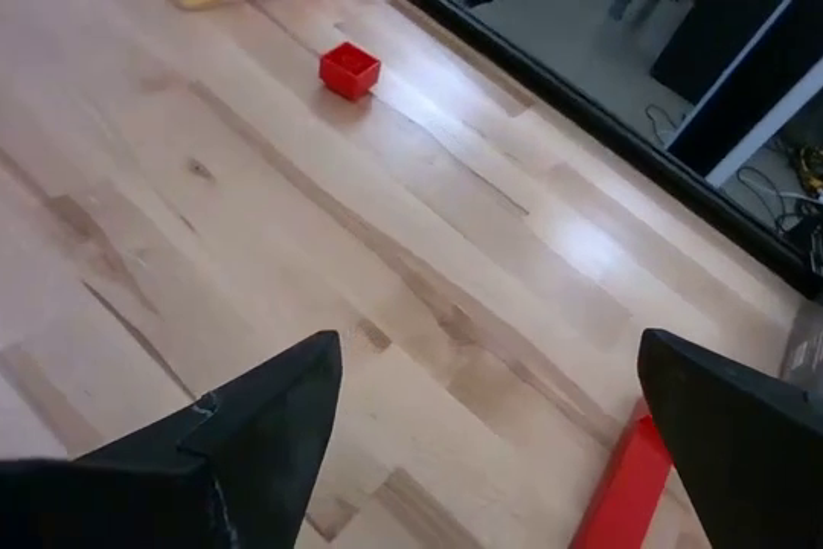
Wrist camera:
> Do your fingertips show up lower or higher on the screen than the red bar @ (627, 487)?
Higher
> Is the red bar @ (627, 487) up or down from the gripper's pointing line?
down
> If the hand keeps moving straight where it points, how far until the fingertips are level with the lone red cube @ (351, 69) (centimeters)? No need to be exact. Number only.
29
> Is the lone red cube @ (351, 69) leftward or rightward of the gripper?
left
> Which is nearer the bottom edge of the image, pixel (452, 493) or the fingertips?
Pixel (452, 493)
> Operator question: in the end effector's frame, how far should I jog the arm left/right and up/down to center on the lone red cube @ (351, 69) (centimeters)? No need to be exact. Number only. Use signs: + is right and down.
[-9, -7]
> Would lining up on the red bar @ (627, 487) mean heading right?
Yes
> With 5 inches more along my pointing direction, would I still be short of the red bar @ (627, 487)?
No
